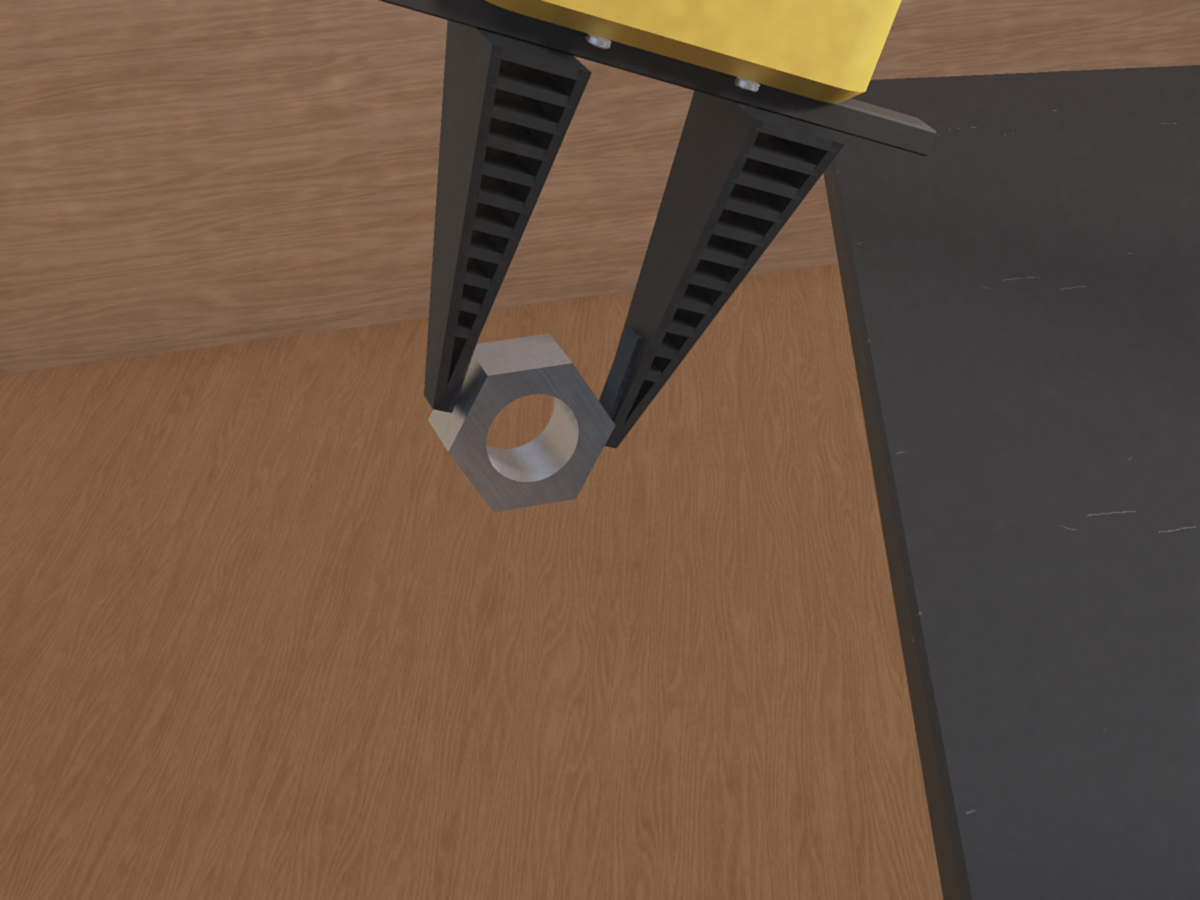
- Wider than 7 cm? I mean the nut at (544, 457).
- No.
- Please tell me the depth of the nut at (544, 457) as seen from the camera. Report lengths in centimetres. Reply in plain English.
- The distance between the lens and the nut at (544, 457) is 54.4 cm.
